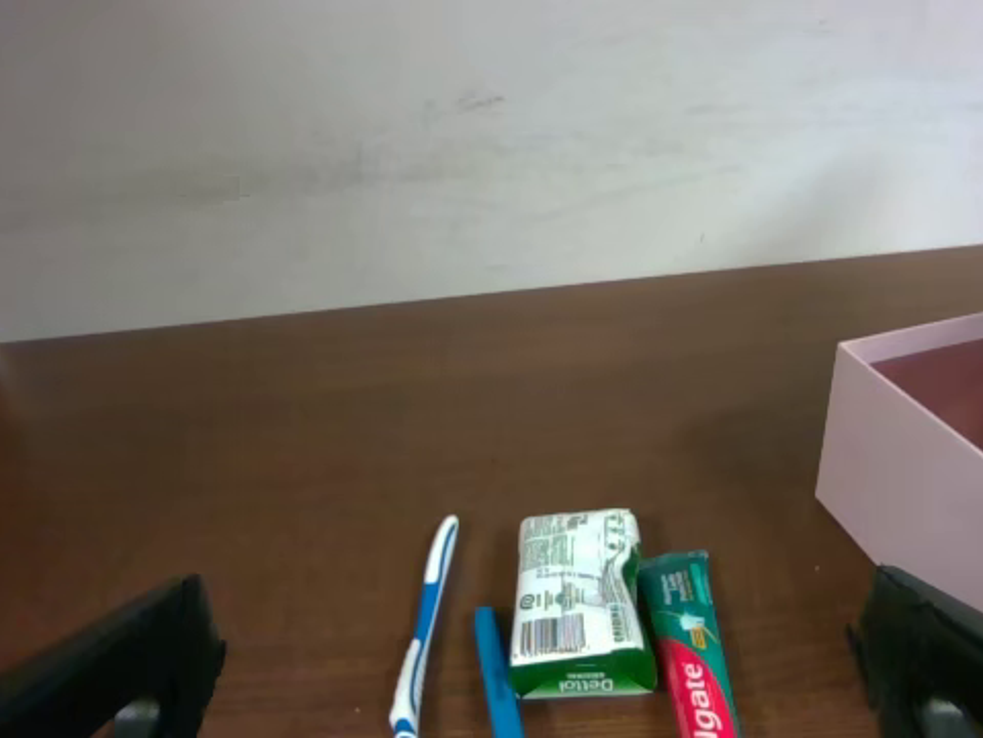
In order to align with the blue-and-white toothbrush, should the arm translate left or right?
left

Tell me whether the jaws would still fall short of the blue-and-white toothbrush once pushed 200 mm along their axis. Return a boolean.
False

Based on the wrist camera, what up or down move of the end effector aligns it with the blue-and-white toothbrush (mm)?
down 157

